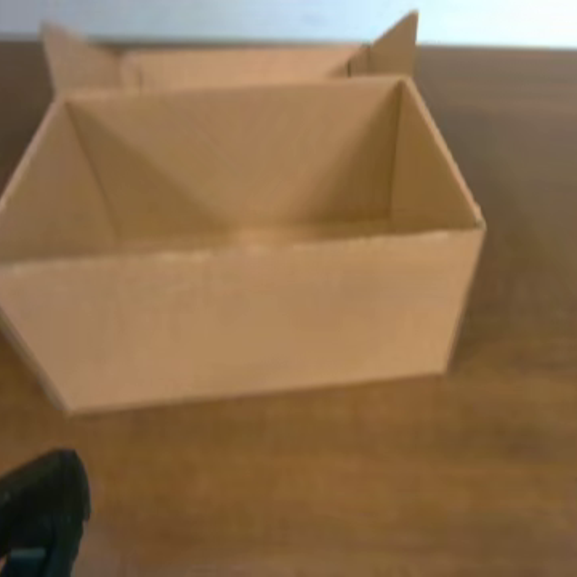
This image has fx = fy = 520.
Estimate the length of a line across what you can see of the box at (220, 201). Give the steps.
True size ≈ 16.6 cm
Edge pixels: (209, 90), (240, 394)
Size in pixels = √((240 - 209)² + (394 - 90)²) = 306 px
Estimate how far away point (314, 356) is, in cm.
25.1
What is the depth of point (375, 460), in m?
0.246
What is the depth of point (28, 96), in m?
0.480
